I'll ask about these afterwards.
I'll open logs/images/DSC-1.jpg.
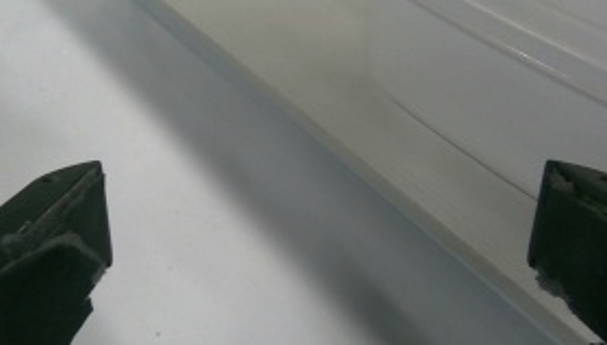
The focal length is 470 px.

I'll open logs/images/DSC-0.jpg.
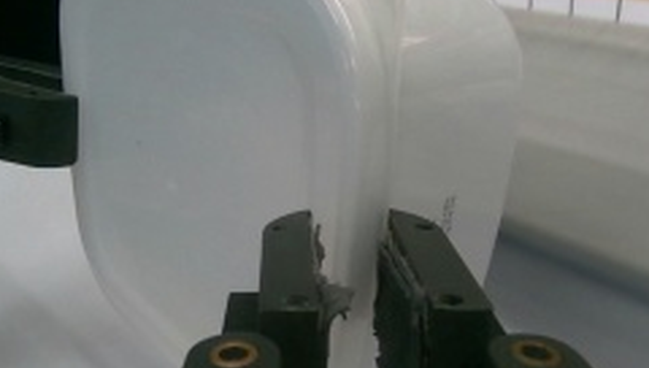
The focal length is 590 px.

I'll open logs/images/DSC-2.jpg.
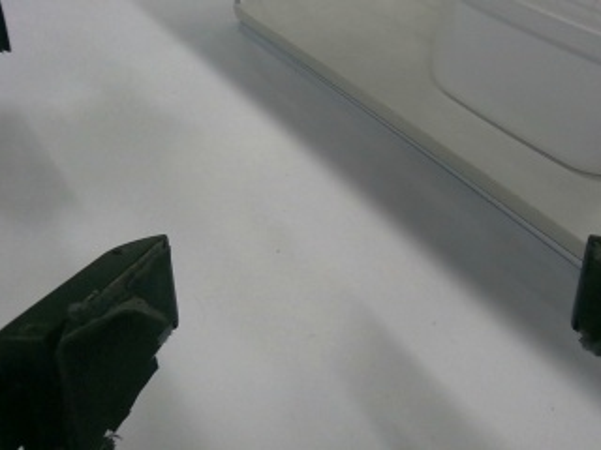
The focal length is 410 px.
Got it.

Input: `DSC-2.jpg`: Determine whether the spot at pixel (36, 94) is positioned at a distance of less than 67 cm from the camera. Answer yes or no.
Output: Yes
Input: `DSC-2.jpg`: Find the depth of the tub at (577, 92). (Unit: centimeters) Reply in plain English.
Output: Depth: 15.0 cm.
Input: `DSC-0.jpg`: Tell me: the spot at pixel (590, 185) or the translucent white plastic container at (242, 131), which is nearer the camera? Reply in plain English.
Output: The translucent white plastic container at (242, 131), I think.
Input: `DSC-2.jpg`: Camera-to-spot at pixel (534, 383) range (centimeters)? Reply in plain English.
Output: I'd say 14.2 cm.
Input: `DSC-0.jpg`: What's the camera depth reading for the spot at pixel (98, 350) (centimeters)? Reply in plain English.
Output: 27.8 cm.
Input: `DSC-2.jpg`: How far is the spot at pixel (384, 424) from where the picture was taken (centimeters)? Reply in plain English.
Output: It's 14.1 cm away.
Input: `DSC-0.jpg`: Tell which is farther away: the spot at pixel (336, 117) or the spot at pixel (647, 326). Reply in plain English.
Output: I think the spot at pixel (647, 326).
